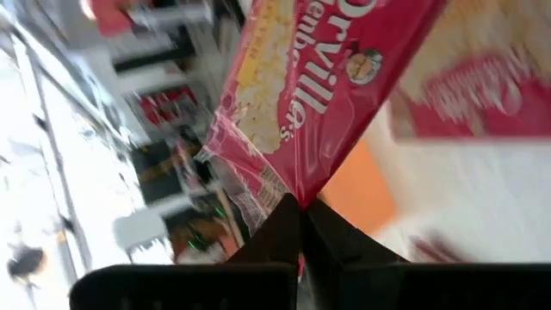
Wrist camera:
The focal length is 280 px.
The surface at (299, 46) closer than 6.1 cm to the lens?
No.
Which of these is closer to the viewer: the surface at (380, 212) or the surface at (371, 40)?
surface at (371, 40)
From the camera, how far is the surface at (330, 120)? Measure in cm. Just the number.
9.1
please estimate depth for the surface at (14, 122)
Measure in cm. Just the number.
280.5
Does the camera see the surface at (322, 99) at a greater distance than the surface at (417, 244)?
No.
